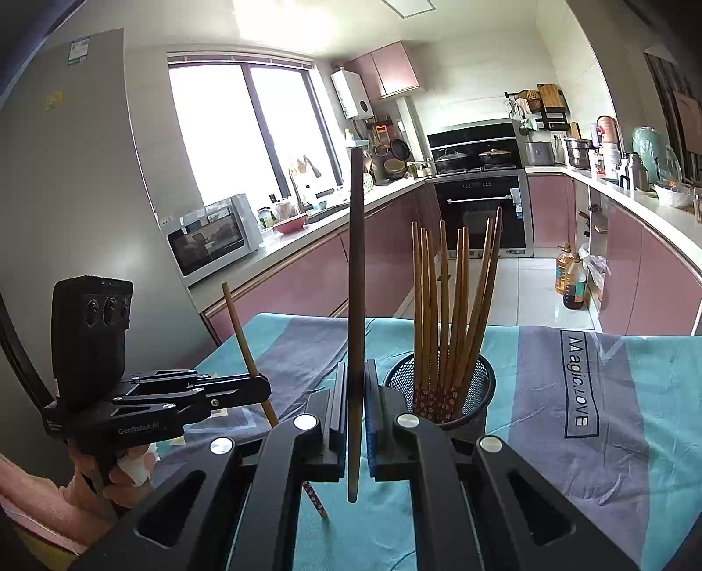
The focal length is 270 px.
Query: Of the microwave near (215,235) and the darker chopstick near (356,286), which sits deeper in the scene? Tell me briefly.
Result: That's the microwave.
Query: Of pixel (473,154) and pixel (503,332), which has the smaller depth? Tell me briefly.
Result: Pixel (503,332) is nearer the lens.
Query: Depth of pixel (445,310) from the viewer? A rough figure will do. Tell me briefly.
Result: It's 22 cm away.
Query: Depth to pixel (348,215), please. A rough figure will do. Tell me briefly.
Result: I'd say 126 cm.
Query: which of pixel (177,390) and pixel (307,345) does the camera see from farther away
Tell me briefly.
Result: Pixel (307,345) sits farther back.
